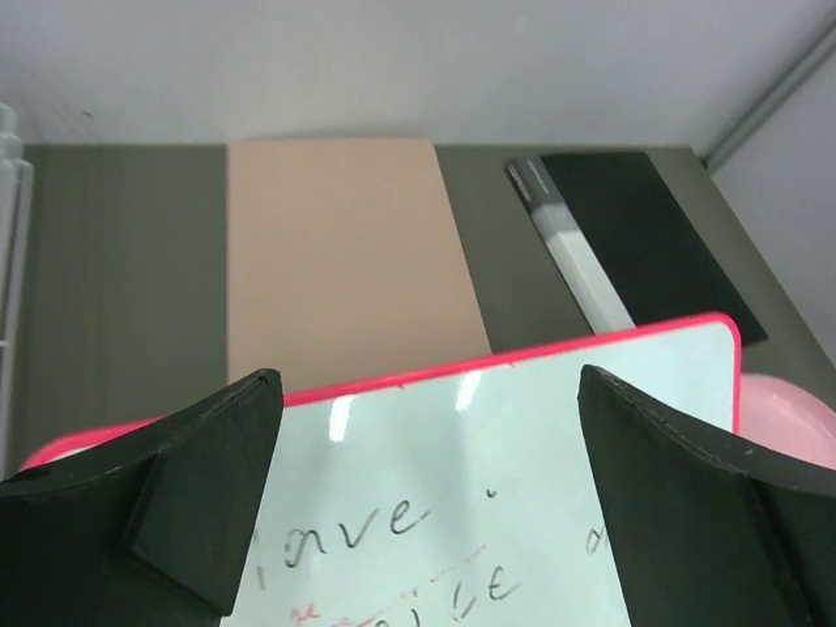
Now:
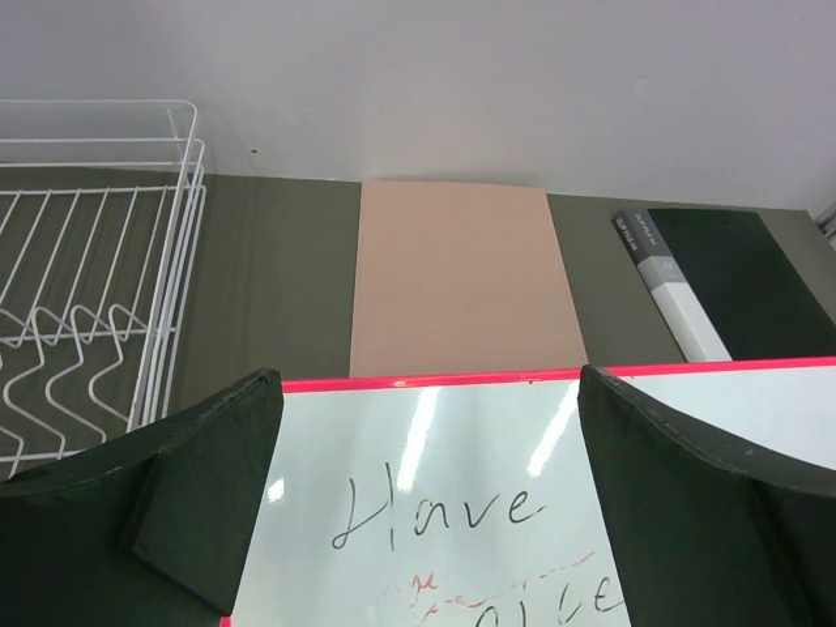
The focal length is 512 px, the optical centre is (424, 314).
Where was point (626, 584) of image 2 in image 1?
on the gripper
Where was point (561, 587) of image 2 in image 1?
[453, 586]
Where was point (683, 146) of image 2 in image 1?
[570, 88]
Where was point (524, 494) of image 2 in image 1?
[405, 503]
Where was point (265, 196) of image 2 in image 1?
[111, 168]
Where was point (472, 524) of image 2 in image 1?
[351, 544]
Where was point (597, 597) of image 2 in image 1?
[491, 587]
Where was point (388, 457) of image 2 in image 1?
hidden
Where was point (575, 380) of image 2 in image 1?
[450, 377]
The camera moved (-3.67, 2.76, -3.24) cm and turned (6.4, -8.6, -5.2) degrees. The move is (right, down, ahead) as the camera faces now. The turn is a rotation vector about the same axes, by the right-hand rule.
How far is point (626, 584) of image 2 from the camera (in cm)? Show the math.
Same point in image 1: it moves with the camera, so can't triangulate
Estimated depth ≈ 11.3 cm
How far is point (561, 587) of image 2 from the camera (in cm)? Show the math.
Same point in image 1: (453, 586)
Lens distortion: small
Corrected for the turn = (453, 586) rotated by (-6.4, 8.6, 5.2) degrees = (506, 675)
Shift in y = 675 - 587 = 88 px
Pixels from centre = 675 - 314 = 361 px
Depth = (focal length * move down - pixels from centre * move ahead) / shift = (512 * 2.76 - 361 * (-3.24)) / 88 = (1413.12 - (-1169.64)) / 88 = 2582.76 / 88 = 29.3 cm
